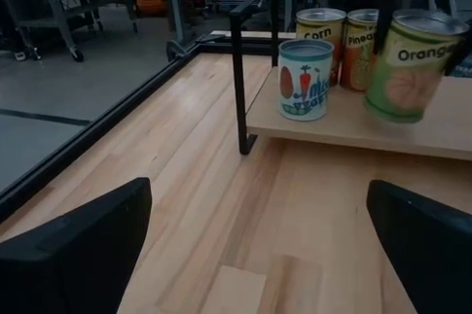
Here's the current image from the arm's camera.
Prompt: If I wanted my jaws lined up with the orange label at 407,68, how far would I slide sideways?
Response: 14.8 centimetres right.

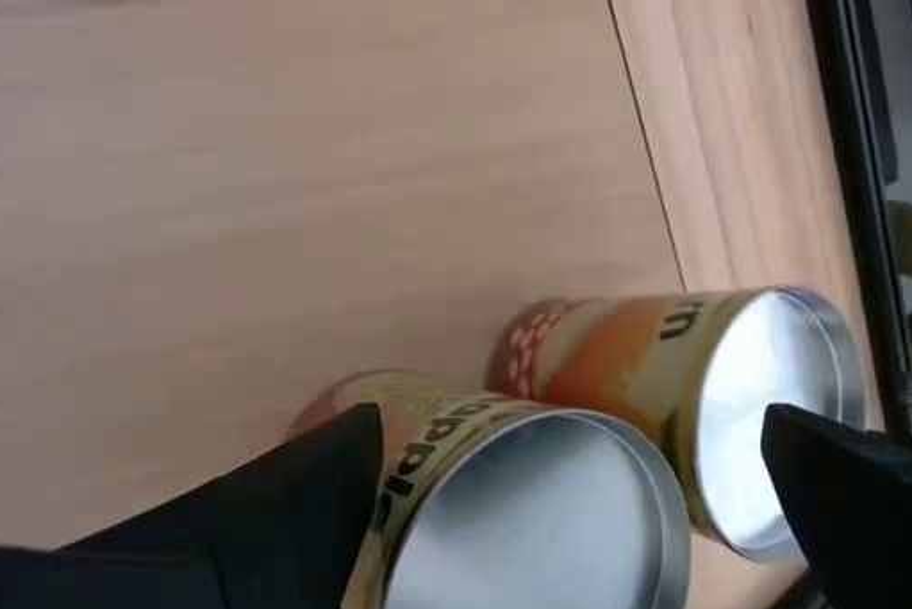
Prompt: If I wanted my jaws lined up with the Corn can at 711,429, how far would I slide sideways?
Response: 3.1 centimetres right.

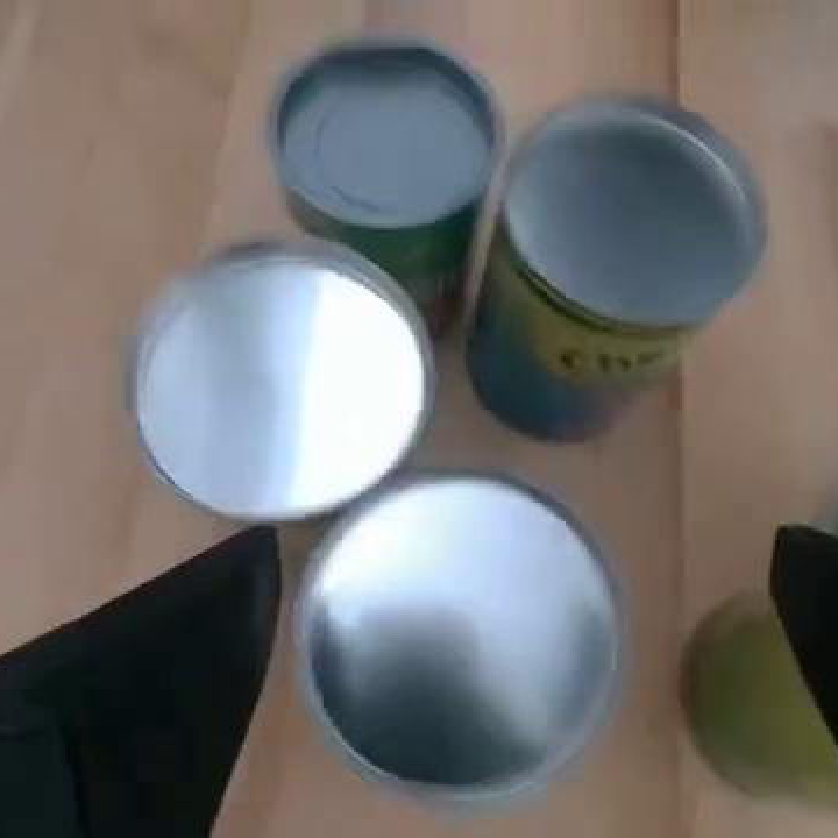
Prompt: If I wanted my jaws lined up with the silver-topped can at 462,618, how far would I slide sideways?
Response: 1.2 centimetres left.

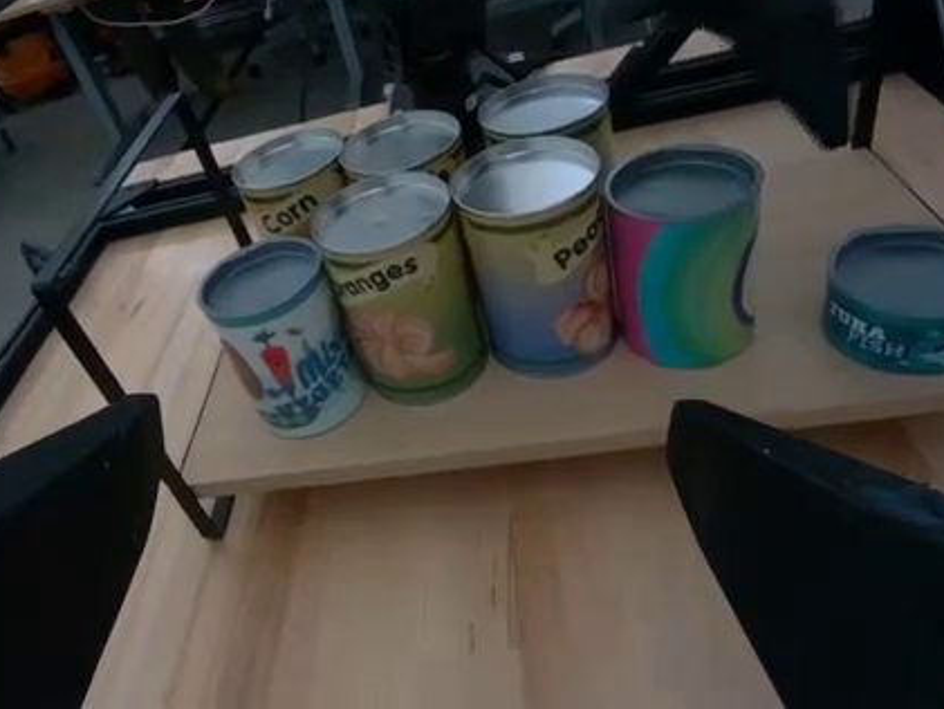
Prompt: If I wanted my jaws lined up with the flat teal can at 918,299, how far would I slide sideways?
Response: 22.1 centimetres right.

